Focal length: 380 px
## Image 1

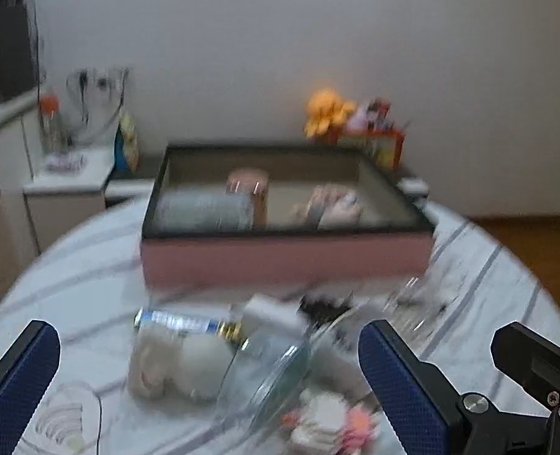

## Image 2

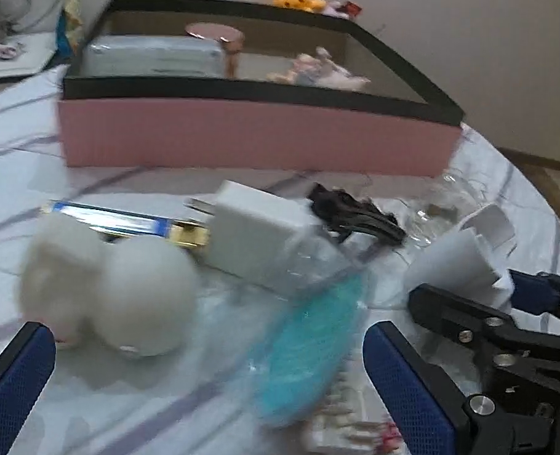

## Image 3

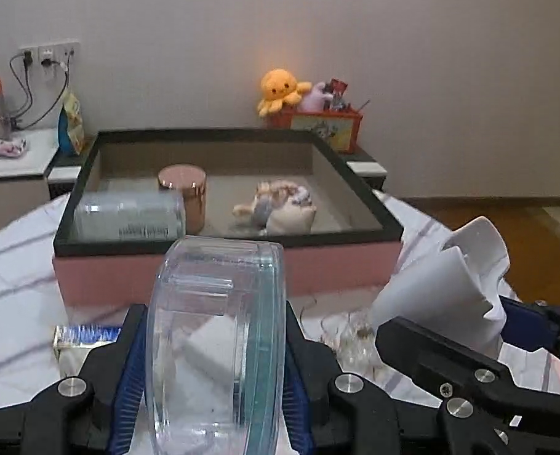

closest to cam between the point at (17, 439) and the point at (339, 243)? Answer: point at (17, 439)
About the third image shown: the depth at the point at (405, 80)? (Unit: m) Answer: 1.55
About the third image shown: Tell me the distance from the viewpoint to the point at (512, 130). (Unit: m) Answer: 1.89
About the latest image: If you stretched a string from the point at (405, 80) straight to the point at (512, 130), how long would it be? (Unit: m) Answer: 0.90
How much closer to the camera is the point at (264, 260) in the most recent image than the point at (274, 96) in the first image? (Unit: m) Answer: 1.33
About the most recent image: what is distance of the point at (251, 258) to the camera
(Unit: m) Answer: 0.10
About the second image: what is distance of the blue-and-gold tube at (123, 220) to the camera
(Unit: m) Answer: 0.16
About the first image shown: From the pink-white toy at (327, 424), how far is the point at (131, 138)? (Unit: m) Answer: 1.28
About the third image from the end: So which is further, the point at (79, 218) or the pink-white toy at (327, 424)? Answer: point at (79, 218)
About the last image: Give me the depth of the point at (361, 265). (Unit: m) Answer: 0.31
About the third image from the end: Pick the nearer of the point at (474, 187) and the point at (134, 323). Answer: point at (134, 323)
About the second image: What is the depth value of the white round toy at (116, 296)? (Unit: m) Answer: 0.11
